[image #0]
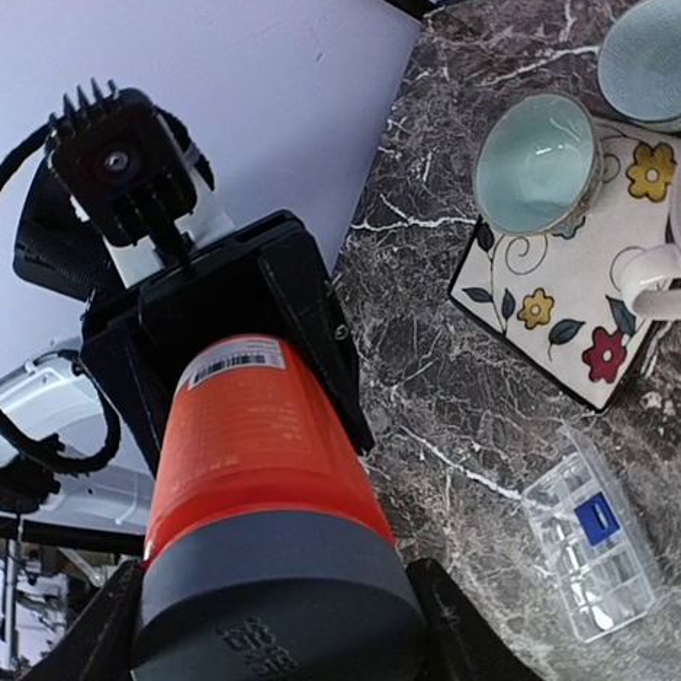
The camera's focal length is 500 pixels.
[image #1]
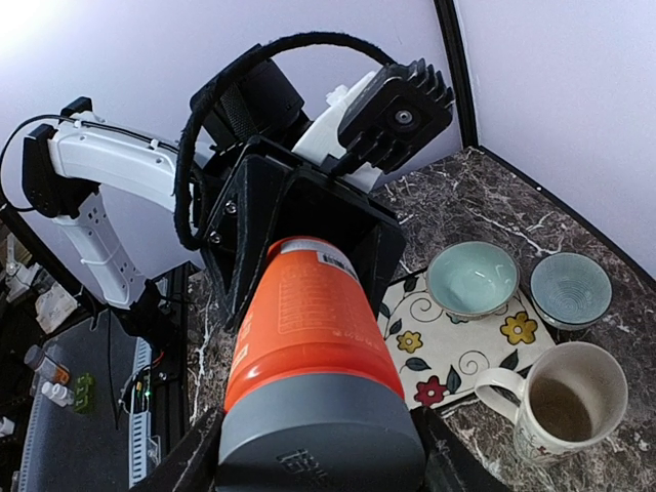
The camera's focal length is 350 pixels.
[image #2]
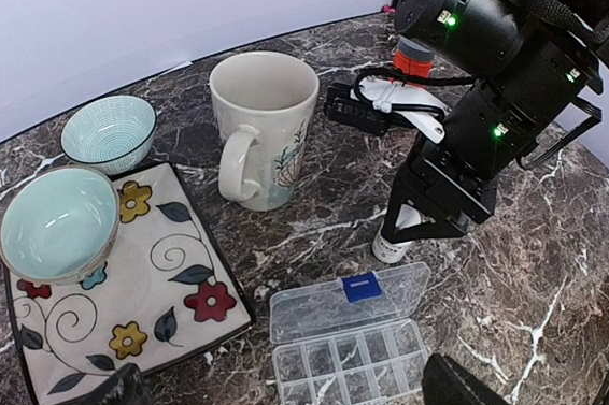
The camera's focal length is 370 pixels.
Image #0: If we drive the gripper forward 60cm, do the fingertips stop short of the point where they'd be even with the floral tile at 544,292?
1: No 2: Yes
1
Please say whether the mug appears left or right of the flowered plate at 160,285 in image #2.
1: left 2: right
2
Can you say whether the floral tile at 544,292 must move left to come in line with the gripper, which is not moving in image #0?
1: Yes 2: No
1
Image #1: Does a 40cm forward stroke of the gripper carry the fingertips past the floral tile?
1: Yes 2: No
1
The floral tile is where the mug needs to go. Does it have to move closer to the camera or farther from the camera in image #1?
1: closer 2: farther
2
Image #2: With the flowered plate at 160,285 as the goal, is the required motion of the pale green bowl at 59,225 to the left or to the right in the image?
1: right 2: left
1
